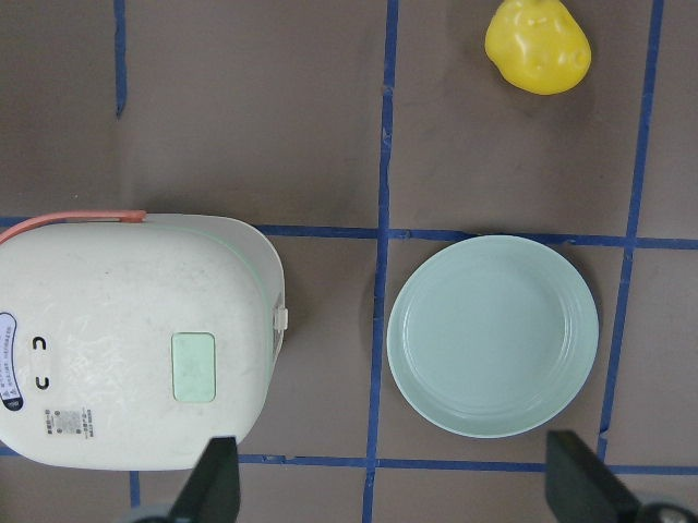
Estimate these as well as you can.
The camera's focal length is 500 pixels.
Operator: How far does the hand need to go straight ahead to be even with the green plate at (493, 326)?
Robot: ~0.333 m
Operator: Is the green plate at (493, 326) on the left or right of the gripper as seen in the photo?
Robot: right
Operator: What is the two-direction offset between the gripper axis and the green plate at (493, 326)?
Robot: 0.126 m to the right and 0.037 m down
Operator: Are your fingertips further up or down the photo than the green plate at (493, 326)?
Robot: down
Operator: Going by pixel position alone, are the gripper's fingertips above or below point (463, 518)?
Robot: above
